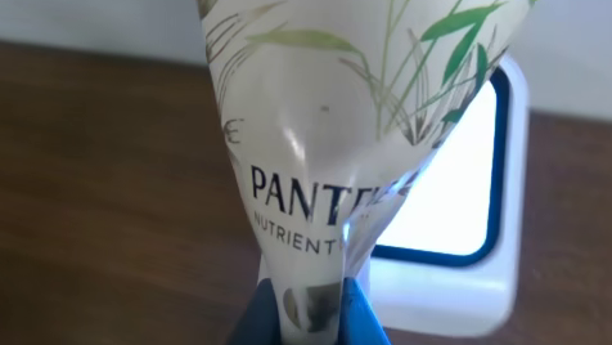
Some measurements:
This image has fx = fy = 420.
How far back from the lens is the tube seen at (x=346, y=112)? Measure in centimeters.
6.9 cm from the camera.
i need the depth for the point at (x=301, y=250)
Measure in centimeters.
Somewhere near 7.2 cm.
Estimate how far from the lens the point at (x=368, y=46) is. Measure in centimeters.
Its depth is about 6.6 cm.
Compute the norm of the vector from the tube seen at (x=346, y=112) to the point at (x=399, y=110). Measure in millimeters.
Just about 9 mm.
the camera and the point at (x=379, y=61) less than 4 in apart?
Yes
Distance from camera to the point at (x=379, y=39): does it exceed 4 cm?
Yes
